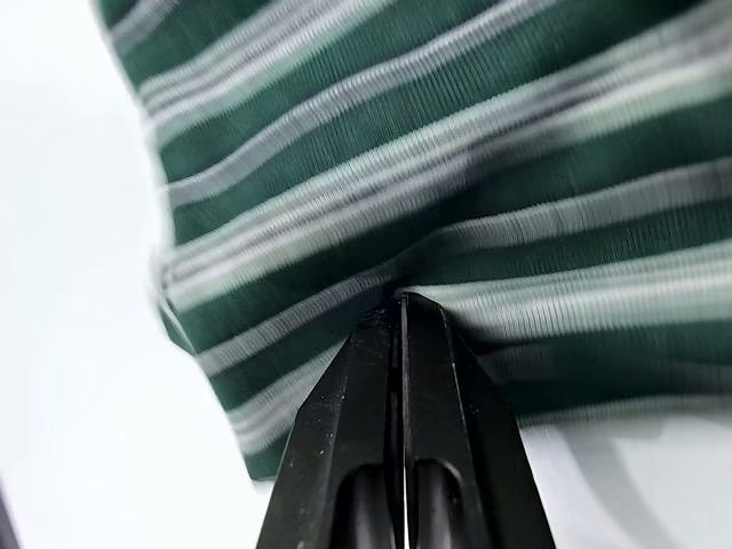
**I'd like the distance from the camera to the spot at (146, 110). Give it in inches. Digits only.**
4

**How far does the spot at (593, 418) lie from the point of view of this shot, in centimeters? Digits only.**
8

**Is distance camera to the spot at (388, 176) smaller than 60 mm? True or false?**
false

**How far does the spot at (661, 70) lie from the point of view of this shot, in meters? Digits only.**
0.06

